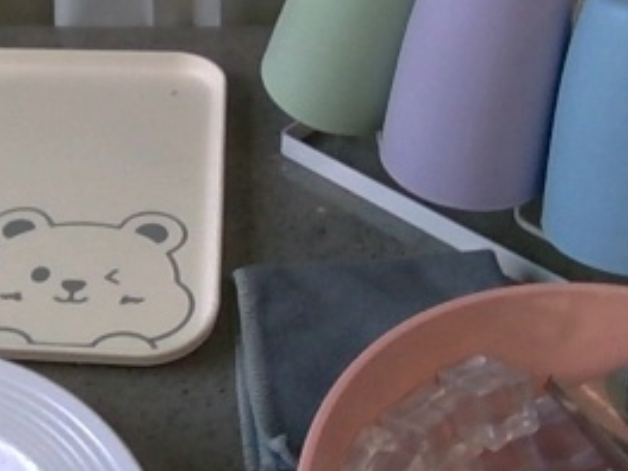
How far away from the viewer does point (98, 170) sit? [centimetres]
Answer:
52
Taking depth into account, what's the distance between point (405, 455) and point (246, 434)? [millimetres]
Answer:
102
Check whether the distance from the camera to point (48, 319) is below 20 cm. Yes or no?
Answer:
No.
